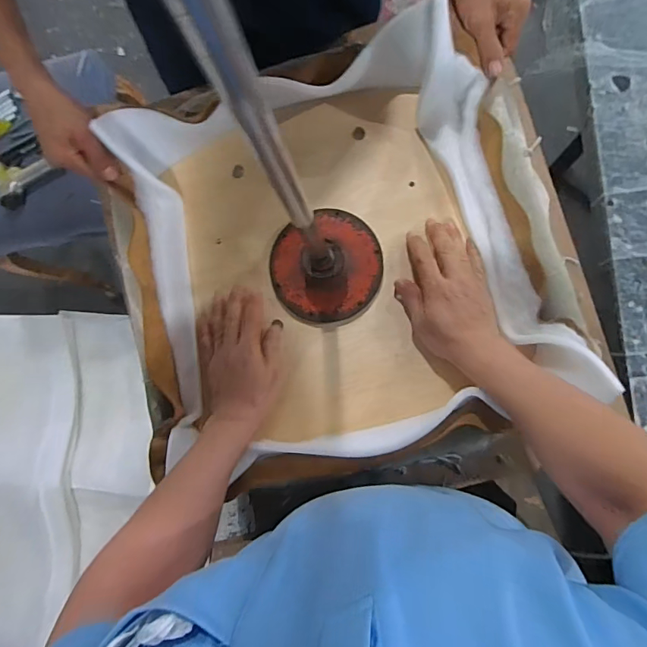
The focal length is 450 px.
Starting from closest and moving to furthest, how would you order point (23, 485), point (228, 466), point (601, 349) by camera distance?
point (228, 466) < point (601, 349) < point (23, 485)

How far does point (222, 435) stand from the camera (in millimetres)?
523

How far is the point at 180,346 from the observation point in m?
0.624

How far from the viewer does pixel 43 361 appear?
1.565 metres

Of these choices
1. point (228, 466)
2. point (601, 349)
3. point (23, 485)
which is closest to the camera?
point (228, 466)

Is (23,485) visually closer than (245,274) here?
No

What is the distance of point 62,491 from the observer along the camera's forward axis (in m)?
1.497

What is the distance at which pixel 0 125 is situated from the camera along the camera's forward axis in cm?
109.3

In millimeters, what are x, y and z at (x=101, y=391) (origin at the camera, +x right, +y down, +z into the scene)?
(-810, 248, 1625)

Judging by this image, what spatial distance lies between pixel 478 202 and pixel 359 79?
20.8cm

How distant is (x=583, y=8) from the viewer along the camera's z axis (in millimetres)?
902

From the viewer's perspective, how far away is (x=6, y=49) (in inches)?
20.27

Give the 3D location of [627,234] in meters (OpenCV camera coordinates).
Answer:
(0.587, -0.170, 0.871)

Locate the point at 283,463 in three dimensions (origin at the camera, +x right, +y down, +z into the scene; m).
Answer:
(-0.049, 0.170, 0.540)

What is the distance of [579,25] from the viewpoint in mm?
908

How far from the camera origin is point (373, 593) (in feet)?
0.813

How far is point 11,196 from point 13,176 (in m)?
0.045

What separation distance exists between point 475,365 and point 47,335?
5.106 ft

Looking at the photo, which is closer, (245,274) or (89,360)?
(245,274)

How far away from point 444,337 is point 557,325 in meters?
0.132

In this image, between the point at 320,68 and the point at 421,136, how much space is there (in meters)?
0.163

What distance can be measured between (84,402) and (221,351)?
1.270 metres
